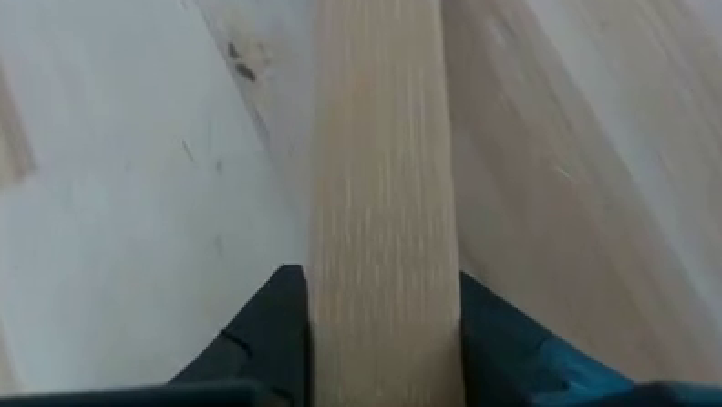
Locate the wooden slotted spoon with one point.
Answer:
(381, 130)

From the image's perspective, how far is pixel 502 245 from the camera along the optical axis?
0.373 feet

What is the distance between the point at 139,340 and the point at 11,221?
0.135 feet

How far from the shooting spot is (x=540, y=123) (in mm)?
116

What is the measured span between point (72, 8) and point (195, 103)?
0.041 m

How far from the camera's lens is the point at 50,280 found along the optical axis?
0.124 m

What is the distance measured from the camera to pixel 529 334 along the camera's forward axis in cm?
7.8

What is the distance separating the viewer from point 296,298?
0.089 m

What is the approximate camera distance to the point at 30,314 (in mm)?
123

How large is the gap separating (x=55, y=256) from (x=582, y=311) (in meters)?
0.108

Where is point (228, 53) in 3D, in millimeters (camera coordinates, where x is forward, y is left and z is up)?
(126, 29, 33)

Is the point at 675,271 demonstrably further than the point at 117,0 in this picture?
No

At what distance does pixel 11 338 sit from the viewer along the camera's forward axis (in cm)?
12.3

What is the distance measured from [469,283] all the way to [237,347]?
0.133ft

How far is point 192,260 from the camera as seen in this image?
0.120 meters

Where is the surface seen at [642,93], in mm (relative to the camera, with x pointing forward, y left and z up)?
(115, -53, 21)

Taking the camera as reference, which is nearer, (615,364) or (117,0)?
(615,364)
